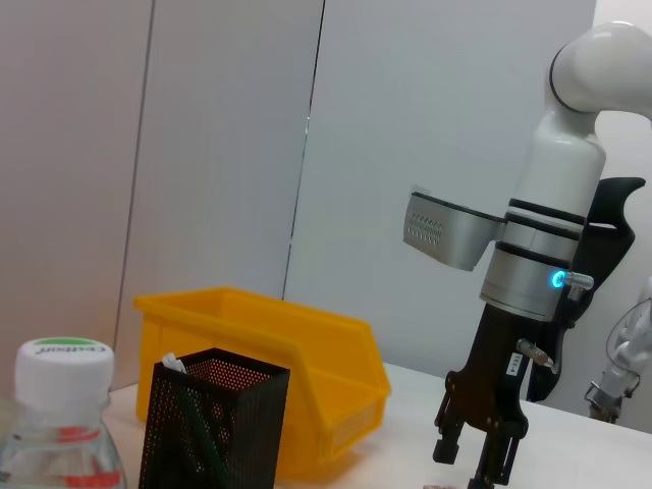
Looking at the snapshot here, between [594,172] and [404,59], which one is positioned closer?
[594,172]

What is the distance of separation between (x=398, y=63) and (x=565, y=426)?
0.561m

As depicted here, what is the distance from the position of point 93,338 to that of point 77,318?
0.034 m

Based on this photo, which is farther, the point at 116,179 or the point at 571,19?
the point at 571,19

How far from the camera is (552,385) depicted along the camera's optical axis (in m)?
2.214

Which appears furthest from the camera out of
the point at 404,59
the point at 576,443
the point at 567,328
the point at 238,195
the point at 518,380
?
the point at 567,328

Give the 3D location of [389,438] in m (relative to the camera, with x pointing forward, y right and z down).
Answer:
(0.653, 0.074, 0.201)

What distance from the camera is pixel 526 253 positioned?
0.473 meters

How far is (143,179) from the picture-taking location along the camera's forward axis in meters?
0.655

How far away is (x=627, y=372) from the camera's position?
6.139 feet

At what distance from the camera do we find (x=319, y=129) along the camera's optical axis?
3.251 ft

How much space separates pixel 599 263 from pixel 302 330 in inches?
74.48

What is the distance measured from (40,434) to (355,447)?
445 millimetres

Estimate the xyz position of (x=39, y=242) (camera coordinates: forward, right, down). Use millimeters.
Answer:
(549, -246, -4)

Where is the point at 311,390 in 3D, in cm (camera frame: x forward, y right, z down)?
(49.8, -0.7, 11.5)

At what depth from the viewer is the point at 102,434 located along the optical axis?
229 millimetres

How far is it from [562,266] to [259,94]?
50.2 centimetres

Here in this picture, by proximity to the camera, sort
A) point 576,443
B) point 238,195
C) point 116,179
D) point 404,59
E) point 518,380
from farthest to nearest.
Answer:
point 404,59 → point 238,195 → point 576,443 → point 116,179 → point 518,380

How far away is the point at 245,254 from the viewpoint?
883mm

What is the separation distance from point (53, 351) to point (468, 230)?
335mm

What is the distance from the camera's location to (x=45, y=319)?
57.1 centimetres

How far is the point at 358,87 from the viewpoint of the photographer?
968 millimetres

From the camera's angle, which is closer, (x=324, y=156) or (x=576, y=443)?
(x=576, y=443)
